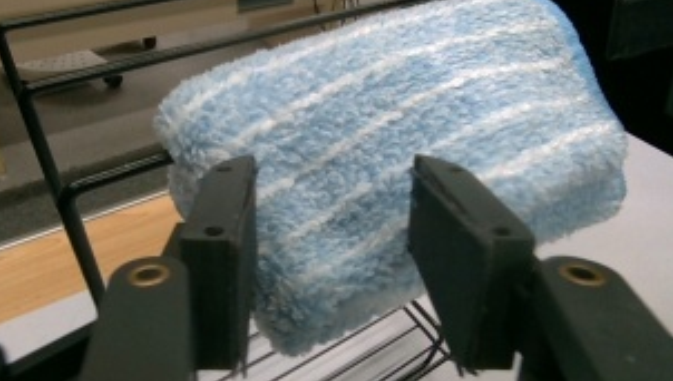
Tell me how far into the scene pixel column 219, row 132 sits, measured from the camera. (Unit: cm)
13

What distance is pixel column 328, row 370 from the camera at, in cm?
37

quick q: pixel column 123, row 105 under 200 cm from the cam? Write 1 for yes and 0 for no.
1

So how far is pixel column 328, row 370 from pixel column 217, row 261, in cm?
32

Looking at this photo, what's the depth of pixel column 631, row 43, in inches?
7

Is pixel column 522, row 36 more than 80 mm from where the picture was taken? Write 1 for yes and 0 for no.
1

